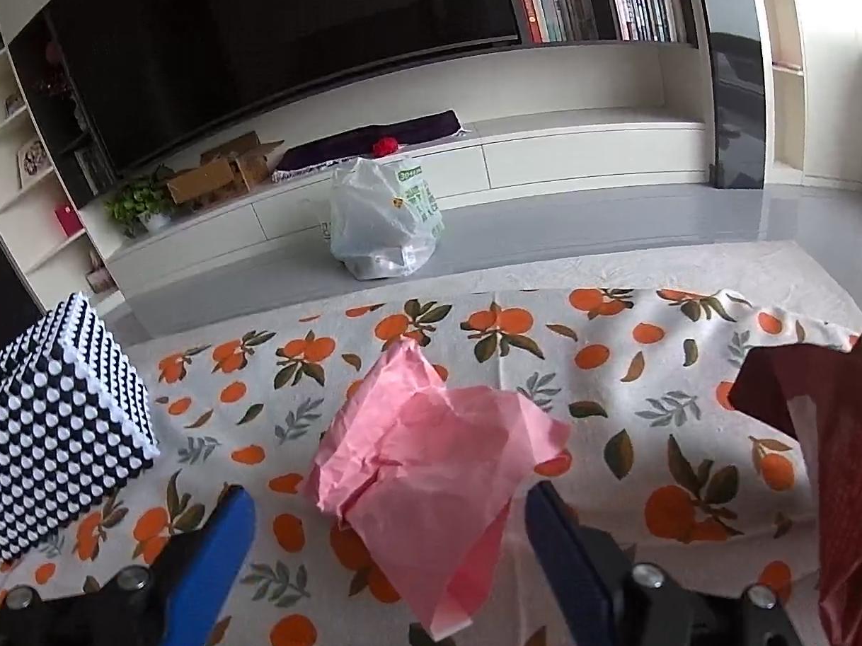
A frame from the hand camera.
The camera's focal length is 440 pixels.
Q1. Which way along the image's horizontal axis does the white plastic bag @ (x=383, y=220) need to go to meet the black-and-white dotted box @ (x=40, y=429)? Reply with left or right.
A1. Left.

Q2. Compared with the low white cabinet @ (x=564, y=146), is the black-and-white dotted box @ (x=40, y=429) further right or left in the photo?
A2. Left.

Q3. Would the white plastic bag @ (x=383, y=220) turn out narrow enough for fingers spreading to 0.6 metres?
A3. Yes.

Q4. Picture-wise, does getting the black-and-white dotted box @ (x=40, y=429) to the white plastic bag @ (x=383, y=220) require moving it down or up?
A4. Up.

Q5. To bring the black-and-white dotted box @ (x=40, y=429) to the crumpled pink paper @ (x=429, y=457), is the motion to the right or to the left in the image?
A5. Right.

Q6. To end up at the crumpled pink paper @ (x=429, y=457), does the low white cabinet @ (x=564, y=146) have to move farther from the camera or closer to it?
A6. Closer.

Q7. Which way in the image, up or down, should the robot move the white plastic bag @ (x=383, y=220) to put it at the crumpled pink paper @ (x=429, y=457)?
A7. Down.

Q8. To get to the low white cabinet @ (x=564, y=146), what vertical direction in the photo does the crumpled pink paper @ (x=429, y=457) need to move in?
A8. Up.

